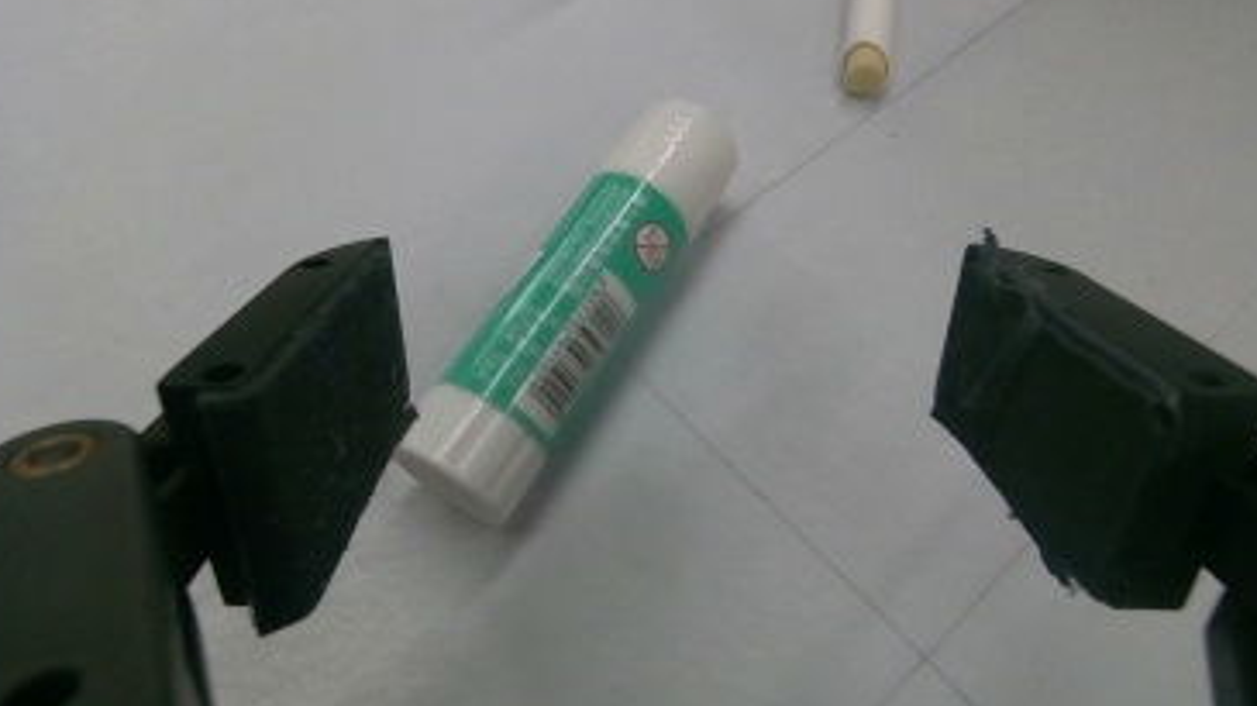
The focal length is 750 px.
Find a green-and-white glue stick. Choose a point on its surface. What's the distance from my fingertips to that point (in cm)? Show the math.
Where the fingertips would meet: at (656, 325), depth ~ 10.8 cm
Green-and-white glue stick: at (573, 335), depth ~ 13.8 cm
Forward = object depth - fingertip depth = 13.8 - 10.8 = 3.0 cm
Right of the fingertips ~ -1.4 cm
Down from the fingertips ~ 0.0 cm
Distance = sqrt(forward**2 + right**2 + down**2) = sqrt(3.0**2 + (-1.4)**2 + 0.0**2) = 3.3 cm
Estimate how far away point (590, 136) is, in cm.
19.5
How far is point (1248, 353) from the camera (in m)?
0.154
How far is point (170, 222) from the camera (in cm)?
18.7
